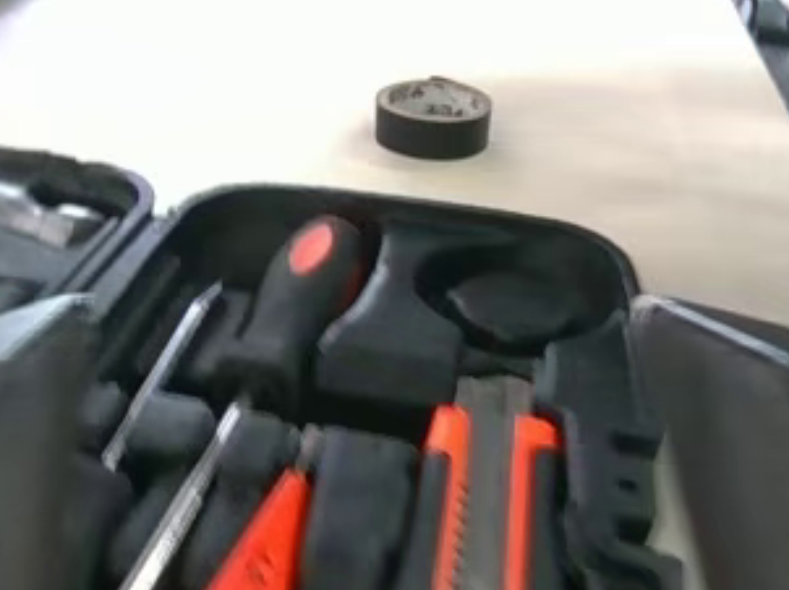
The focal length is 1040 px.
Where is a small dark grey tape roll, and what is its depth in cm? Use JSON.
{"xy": [432, 118], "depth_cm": 42.2}
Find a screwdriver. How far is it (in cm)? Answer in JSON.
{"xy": [312, 283], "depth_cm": 28.2}
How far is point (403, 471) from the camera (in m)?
0.219
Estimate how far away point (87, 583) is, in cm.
19.6
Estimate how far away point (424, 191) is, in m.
0.399
